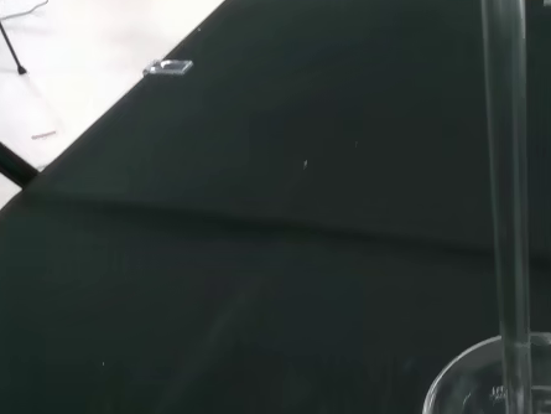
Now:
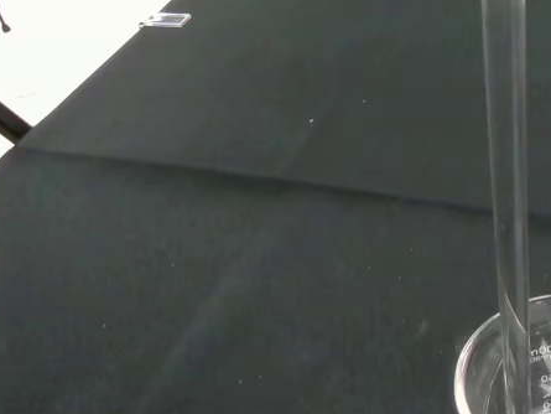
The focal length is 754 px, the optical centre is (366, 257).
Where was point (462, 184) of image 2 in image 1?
[449, 222]
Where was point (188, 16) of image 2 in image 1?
[190, 64]
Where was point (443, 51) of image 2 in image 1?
[433, 94]
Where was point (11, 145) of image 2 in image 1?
[18, 190]
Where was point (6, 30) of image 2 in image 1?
[22, 72]
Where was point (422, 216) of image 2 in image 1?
[410, 254]
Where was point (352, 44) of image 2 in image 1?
[345, 88]
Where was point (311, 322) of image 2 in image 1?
[302, 360]
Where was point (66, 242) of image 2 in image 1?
[69, 285]
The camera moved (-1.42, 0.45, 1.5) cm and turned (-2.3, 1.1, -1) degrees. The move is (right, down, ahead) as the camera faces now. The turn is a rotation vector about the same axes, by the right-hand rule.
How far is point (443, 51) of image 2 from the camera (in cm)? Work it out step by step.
Match in image 1: (433, 94)
Lens distortion: small
With the camera's turn undone = (433, 94) rotated by (2.3, -1.1, 1) degrees = (422, 63)
Parallax in x = 422 - 443 = -21 px
Pixels from centre = 422 - 366 = 56 px
Depth = (focal length · move right - pixels from centre · move ahead) / parallax = (754 · (-1.42) - 56 · 1.5) / (-21) = (-1070.68 - 84) / (-21) = -1154.68 / (-21) = 55.0 cm
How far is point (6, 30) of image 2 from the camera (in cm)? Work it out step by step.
Match in image 1: (22, 72)
Lens distortion: small
With the camera's turn undone = (22, 72) rotated by (2.3, -1.1, 1) degrees = (4, 31)
Parallax in x = 4 - 6 = -2 px, too small to triangulate
Depth ≈ 249.4 cm
